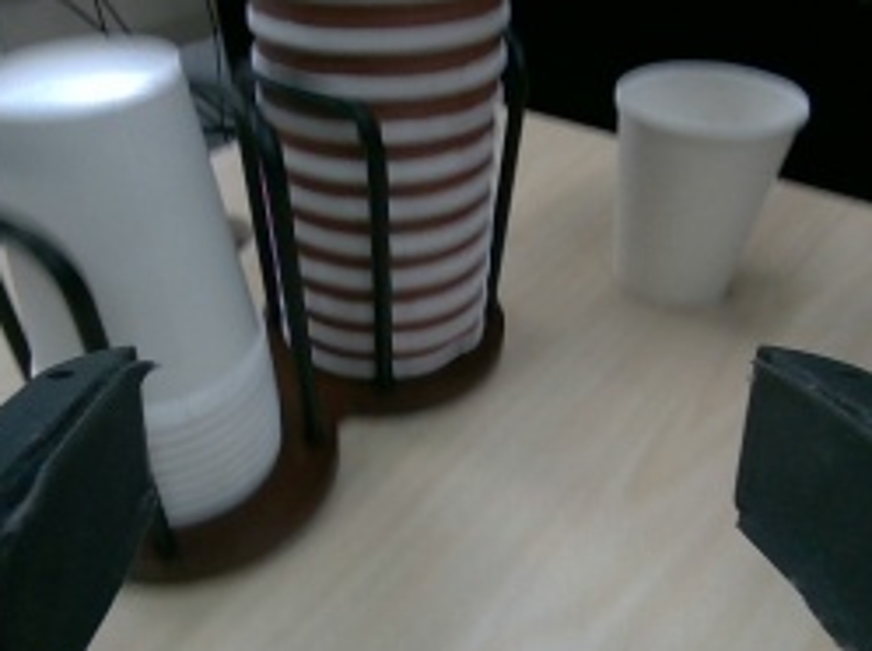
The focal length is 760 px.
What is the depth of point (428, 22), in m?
0.22
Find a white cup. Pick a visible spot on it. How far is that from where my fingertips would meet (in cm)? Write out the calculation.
Where the fingertips would meet: pixel (450, 383), depth ≈ 11.4 cm
White cup: pixel (702, 176), depth ≈ 30.3 cm
Ahead = object depth - fingertip depth = 30.3 - 11.4 = 18.9 cm
Right of the fingertips ≈ 11.7 cm
Down from the fingertips ≈ -7.0 cm
Total distance = √(ahead² + right² + down²) = √(18.9² + 11.7² + (-7.0)²) = 23.3 cm
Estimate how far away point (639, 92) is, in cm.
33.7
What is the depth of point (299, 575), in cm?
24.4
